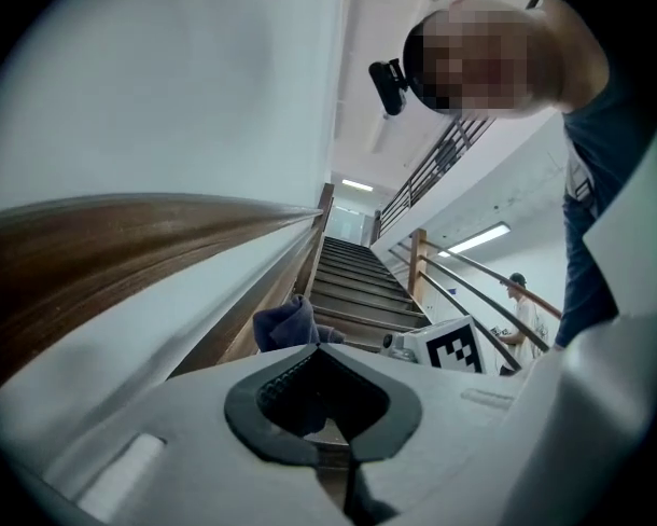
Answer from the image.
- What is the distance between the camera and the cloth seen at (284, 323) in m? Digits only.
= 0.14
- Depth ordering question: the surface at (381, 233) in front of the surface at (232, 132) relative to the camera? Reply YES or NO.
= NO
- Distance of the surface at (316, 183) from the lens in m? Digits only.
= 1.30
- Is the surface at (397, 171) or is the surface at (430, 166) the farther one from the camera?
= surface at (397, 171)
- i need the depth for the surface at (411, 132)
I need it in m. Digits only.
= 3.58
